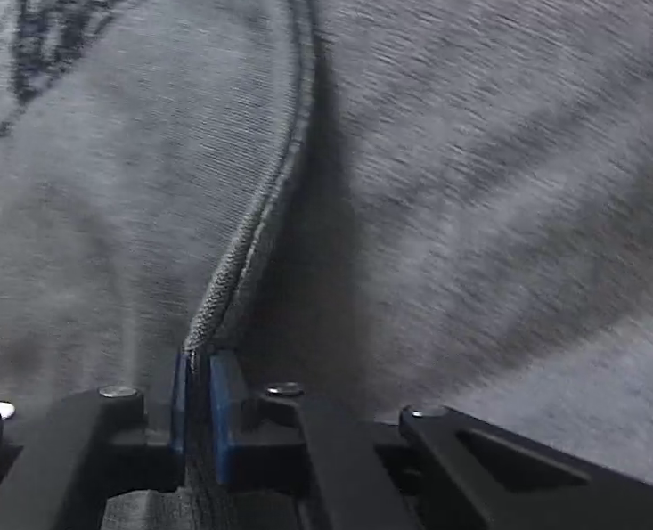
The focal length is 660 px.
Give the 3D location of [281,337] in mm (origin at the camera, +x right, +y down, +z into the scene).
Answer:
(-13, 21, 190)

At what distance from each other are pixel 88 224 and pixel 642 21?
215 mm

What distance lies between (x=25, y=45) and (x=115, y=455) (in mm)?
355

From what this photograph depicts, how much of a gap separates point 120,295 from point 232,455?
0.160m

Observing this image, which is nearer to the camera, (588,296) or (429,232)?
(588,296)

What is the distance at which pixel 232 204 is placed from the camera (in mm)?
215

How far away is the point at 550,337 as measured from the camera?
5.87 inches

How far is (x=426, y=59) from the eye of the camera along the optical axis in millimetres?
191

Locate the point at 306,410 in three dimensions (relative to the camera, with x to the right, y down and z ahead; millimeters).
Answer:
(-2, 21, 95)

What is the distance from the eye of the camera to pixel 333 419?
9.2 cm

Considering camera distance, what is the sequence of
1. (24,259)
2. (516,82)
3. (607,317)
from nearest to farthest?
1. (607,317)
2. (516,82)
3. (24,259)

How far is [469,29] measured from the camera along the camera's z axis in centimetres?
18.4

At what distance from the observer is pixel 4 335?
272mm

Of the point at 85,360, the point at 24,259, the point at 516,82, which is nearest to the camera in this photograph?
the point at 516,82

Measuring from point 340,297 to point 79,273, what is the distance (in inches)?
4.84

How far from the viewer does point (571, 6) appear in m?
0.166

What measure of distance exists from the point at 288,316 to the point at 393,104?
70 millimetres

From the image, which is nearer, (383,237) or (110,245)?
(383,237)

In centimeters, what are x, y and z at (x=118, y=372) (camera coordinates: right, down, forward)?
(-7.1, 3.8, 22.0)

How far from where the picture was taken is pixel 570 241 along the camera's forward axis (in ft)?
0.499

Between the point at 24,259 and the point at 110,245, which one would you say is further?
the point at 24,259

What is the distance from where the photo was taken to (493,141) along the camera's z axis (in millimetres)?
171

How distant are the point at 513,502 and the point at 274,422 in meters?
0.039
